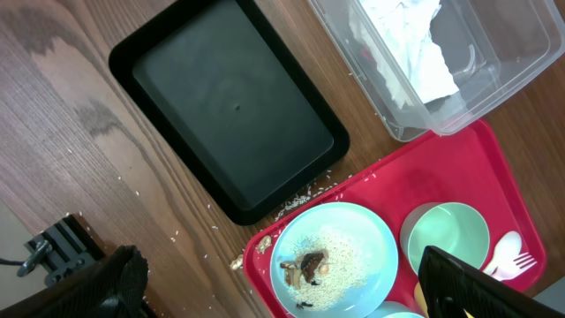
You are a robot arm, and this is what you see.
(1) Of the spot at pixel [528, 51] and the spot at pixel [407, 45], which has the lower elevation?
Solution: It's the spot at pixel [407, 45].
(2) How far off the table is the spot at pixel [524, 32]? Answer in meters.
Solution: Its height is 0.074 m.
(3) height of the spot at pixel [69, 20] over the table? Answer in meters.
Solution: It's 0.000 m up.
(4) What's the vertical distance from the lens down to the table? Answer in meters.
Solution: The camera is at 0.406 m.
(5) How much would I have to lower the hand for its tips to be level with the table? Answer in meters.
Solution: The tips are 0.314 m up.
